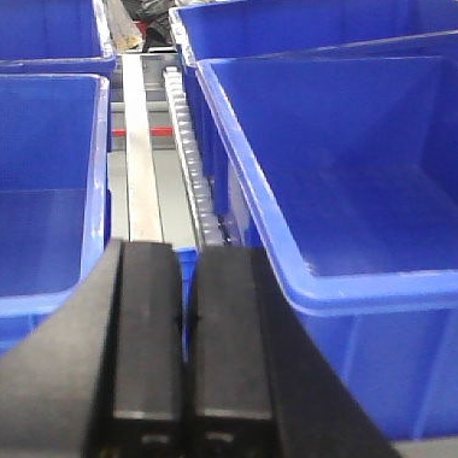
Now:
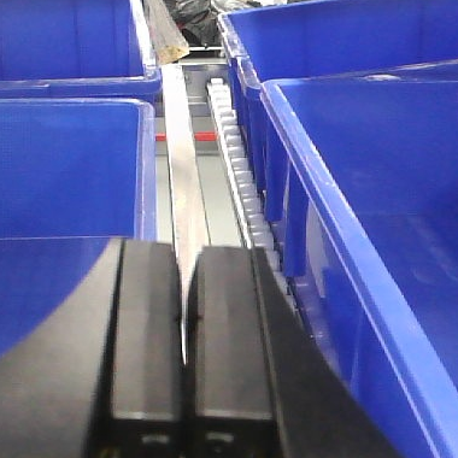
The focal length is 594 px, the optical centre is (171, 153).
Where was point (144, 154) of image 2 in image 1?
[99, 115]
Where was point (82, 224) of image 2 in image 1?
[52, 179]
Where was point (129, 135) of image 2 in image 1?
[89, 104]
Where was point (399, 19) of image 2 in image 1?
[324, 13]
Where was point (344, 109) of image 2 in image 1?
[264, 82]
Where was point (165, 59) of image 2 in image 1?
[122, 47]
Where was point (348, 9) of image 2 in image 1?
[281, 4]
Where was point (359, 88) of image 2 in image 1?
[276, 66]
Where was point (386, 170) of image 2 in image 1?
[301, 133]
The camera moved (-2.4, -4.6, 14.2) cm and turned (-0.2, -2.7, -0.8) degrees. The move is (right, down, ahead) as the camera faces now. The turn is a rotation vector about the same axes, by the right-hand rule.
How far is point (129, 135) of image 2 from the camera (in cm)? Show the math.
Same point in image 1: (89, 104)
Lens distortion: small
Corrected for the turn = (89, 104) rotated by (0.2, 2.7, 0.8) degrees = (118, 101)
Parallax in y = 101 - 135 = -34 px
Pixels from centre = 101 - 153 = -52 px
Depth = (focal length × move down - pixels from centre × move ahead) / parallax = (594 × (-4.6) - (-52) × 14.2) / (-34) = (-2732.4 - (-738.4)) / (-34) = -1994 / (-34) = 58.6 cm
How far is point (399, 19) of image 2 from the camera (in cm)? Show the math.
Same point in image 1: (324, 13)
Lens distortion: small
Corrected for the turn = (324, 13) rotated by (0.2, 2.7, 0.8) degrees = (356, 11)
Parallax in x = 356 - 399 = -43 px
Pixels from centre = 356 - 171 = 185 px
Depth = (focal length × move right - pixels from centre × move ahead) / parallax = (594 × (-2.4) - 185 × 14.2) / (-43) = (-1425.6 - 2627) / (-43) = -4052.6 / (-43) = 94.2 cm
